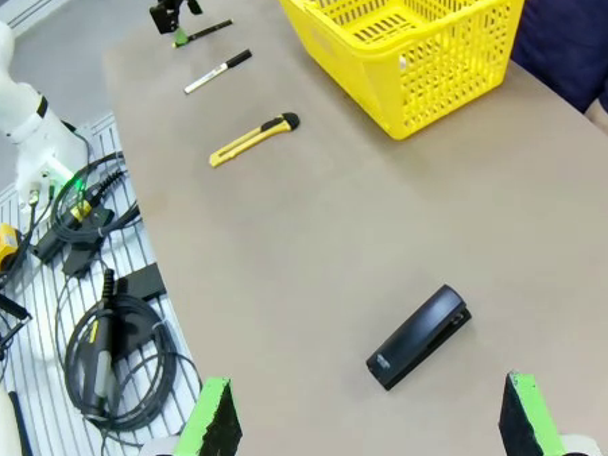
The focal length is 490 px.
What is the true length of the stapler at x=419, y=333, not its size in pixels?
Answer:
0.115 meters
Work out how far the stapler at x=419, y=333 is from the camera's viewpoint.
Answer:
0.459 meters
